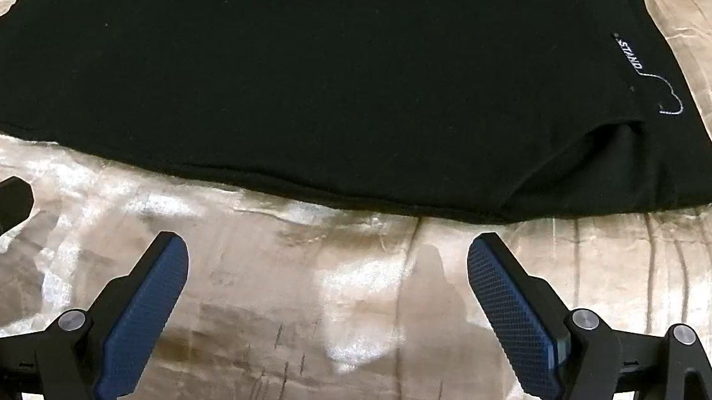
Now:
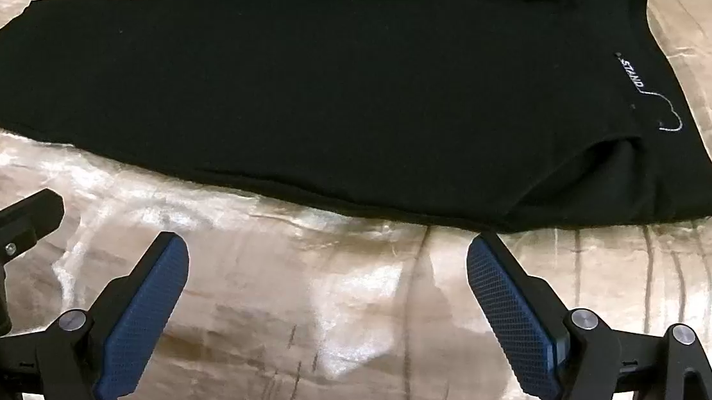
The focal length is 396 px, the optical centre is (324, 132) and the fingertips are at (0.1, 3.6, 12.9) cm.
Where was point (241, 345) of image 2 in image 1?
[227, 345]
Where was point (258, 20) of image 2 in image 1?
[244, 8]
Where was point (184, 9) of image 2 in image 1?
[170, 0]
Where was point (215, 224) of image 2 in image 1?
[199, 219]
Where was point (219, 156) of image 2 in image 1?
[204, 150]
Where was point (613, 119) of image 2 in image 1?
[613, 103]
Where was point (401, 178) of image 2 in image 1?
[390, 168]
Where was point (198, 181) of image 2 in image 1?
[182, 176]
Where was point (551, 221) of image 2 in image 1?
[549, 211]
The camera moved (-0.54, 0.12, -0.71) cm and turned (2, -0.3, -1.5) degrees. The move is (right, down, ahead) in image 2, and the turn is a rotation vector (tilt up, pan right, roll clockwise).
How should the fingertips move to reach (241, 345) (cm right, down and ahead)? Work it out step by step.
Match in image 1: (227, 345)
Lens distortion: too large to triangulate
Depth by eye ≈ 12.7 cm
Right of the camera ≈ -3.0 cm
Down from the camera ≈ 7.7 cm
From the fingertips = (right, down, depth) - fingertips = (-3.0, 7.7, 12.7) - (0.1, 3.6, 12.9) = (-3.1, 4.1, -0.2) cm
Between the fingers? no
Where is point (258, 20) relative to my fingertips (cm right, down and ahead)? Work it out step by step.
Match in image 1: (244, 8)
Lens distortion: small
Without the rotation = (244, 8) rotated by (-2, 0.3, 1.5) degrees = (250, 21)
Parallax in x = 250 - 258 = -8 px, too small to triangulate
Depth by eye ≈ 26.8 cm
Right of the camera ≈ -4.6 cm
Down from the camera ≈ -7.9 cm
From the fingertips = (right, down, depth) - fingertips = (-4.6, -7.9, 26.8) - (0.1, 3.6, 12.9) = (-4.7, -11.5, 13.9) cm
Between the fingers? no
